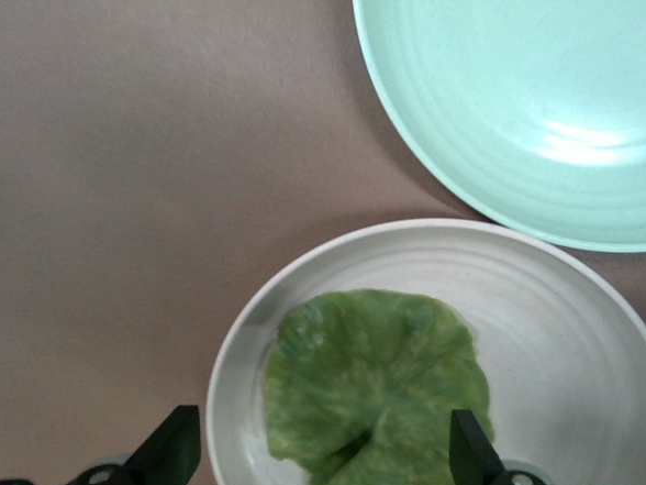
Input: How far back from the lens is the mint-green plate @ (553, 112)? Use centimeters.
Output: 16.4 centimeters
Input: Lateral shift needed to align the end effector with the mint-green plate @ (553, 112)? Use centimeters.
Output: right by 8.8 centimeters
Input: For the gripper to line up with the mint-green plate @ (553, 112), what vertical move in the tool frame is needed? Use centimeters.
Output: up by 12.2 centimeters
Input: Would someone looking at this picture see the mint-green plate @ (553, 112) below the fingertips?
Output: no
